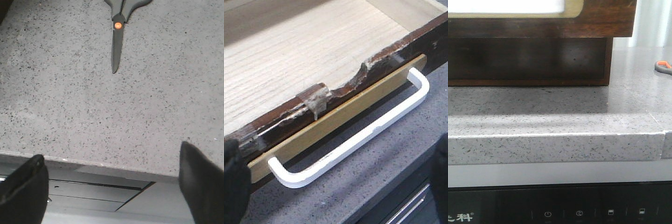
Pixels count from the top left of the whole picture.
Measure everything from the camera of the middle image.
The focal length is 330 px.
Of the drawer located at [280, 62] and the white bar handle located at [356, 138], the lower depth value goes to the white bar handle.
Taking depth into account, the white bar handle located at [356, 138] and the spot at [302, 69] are 124 millimetres apart.
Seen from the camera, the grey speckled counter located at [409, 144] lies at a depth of 440 millimetres.
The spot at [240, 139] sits 227 millimetres from the camera.
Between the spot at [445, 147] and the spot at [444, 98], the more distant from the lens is the spot at [444, 98].
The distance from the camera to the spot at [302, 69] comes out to 358 millimetres.
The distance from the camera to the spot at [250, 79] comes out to 349 millimetres.
